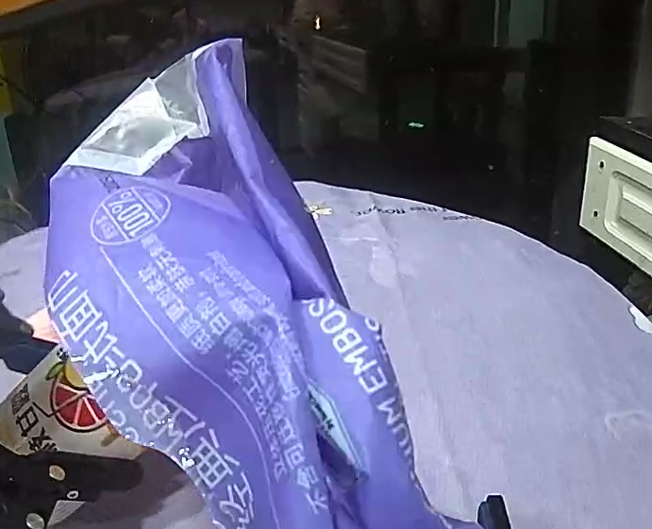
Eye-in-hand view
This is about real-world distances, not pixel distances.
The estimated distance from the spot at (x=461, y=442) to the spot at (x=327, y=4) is 2.244 m.
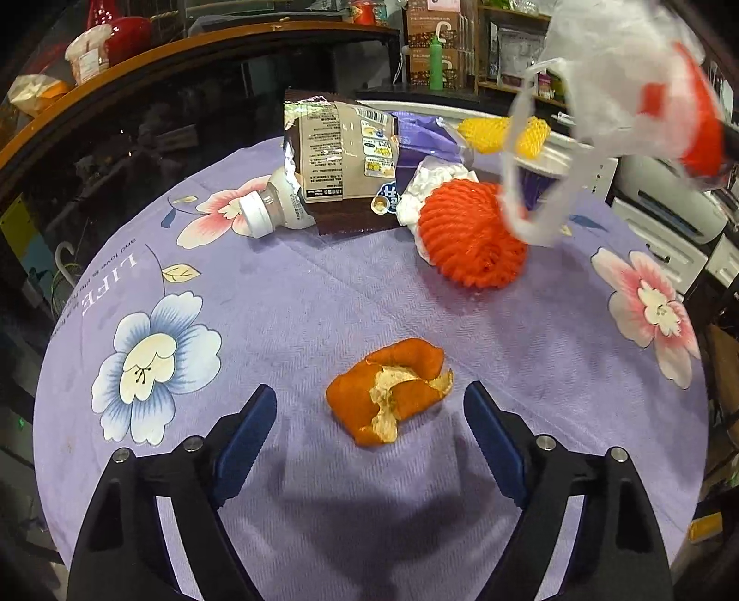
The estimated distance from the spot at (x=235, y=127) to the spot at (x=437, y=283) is 1.535 m.
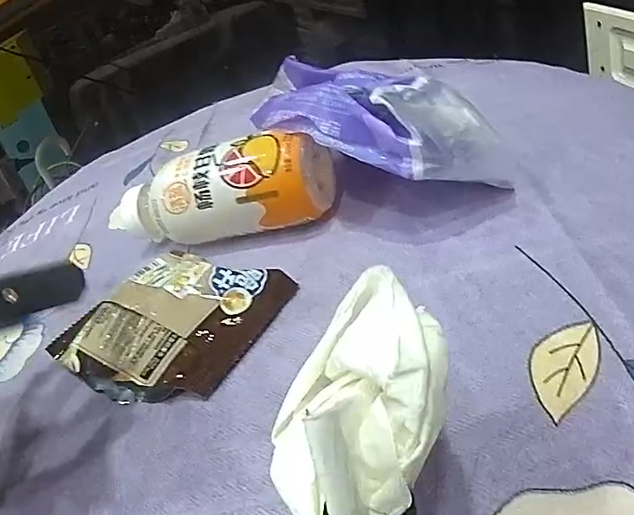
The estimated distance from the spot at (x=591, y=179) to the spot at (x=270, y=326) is 0.204 m.
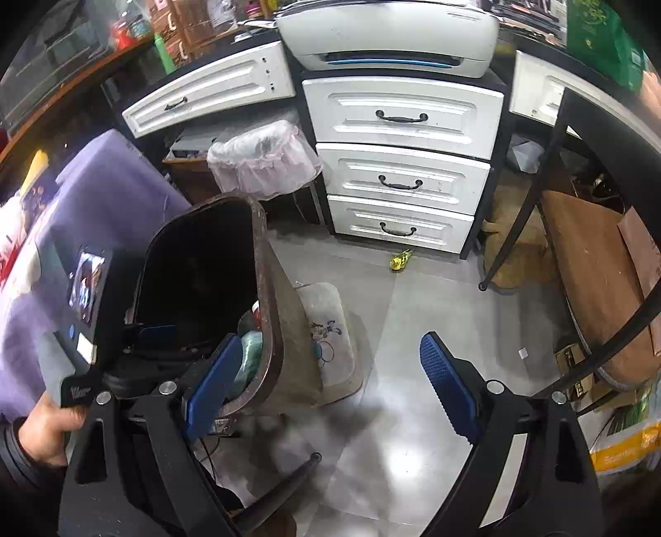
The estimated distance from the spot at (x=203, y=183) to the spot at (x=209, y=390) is 0.998 m.
